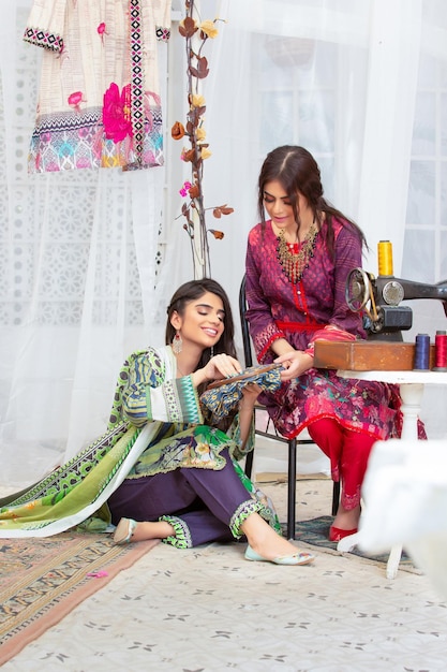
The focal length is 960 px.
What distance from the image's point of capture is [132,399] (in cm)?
283

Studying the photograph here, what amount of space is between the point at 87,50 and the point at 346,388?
1.89 metres

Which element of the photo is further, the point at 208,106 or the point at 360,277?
the point at 208,106

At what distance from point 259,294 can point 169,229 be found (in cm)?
114

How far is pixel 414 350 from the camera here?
246cm

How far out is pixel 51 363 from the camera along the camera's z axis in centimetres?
409

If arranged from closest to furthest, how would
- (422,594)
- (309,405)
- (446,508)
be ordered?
(446,508), (422,594), (309,405)

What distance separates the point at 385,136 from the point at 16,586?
240cm

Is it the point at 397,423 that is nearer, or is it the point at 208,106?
the point at 397,423

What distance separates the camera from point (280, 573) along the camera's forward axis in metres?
2.53

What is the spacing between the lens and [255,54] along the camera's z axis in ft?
13.1

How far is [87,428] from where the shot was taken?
13.1 feet

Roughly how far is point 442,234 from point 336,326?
137cm

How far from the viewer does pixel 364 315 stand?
8.45 ft

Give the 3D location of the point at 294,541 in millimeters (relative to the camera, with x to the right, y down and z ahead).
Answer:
(213, 618, 2896)

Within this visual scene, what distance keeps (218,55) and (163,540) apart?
203 centimetres

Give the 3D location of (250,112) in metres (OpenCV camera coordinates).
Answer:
(0.11, -0.93, 4.02)

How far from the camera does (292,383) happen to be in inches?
115

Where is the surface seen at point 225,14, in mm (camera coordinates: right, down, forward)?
(9, -1306, 3912)

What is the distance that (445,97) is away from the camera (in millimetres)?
4004

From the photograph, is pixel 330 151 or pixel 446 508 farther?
pixel 330 151

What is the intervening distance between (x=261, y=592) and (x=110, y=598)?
366mm

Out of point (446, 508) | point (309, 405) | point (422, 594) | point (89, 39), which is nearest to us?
point (446, 508)
